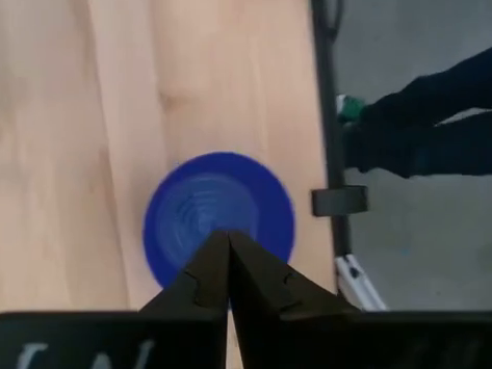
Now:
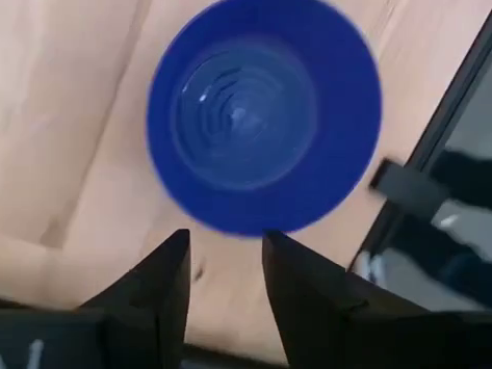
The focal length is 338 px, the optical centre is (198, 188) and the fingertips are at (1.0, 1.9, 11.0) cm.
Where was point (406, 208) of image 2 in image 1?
[348, 215]
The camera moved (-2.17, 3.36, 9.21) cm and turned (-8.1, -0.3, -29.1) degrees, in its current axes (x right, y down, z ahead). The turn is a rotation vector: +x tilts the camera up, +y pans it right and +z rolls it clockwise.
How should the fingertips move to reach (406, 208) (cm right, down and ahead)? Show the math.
Match in image 1: (348, 215)
Lens distortion: small
Without the rotation = (348, 215) rotated by (8.1, 0.3, 29.1) degrees = (328, 238)
Parallax in x = 328 − 406 = -78 px
Pixels from centre = 328 − 198 = 130 px
Depth = (focal length × move right − pixels from centre × move ahead) ÷ parallax = (338 × (-2.17) − 130 × 9.21) ÷ (-78) = (-733.46 − 1197.3) ÷ (-78) = -1930.76 ÷ (-78) = 24.8 cm
Right of the camera ≈ 15.5 cm
Down from the camera ≈ 1.5 cm
From the fingertips = (right, down, depth) − fingertips = (15.5, 1.5, 24.8) − (1.0, 1.9, 11.0) = (14.5, -0.4, 13.8) cm
Between the fingers? no
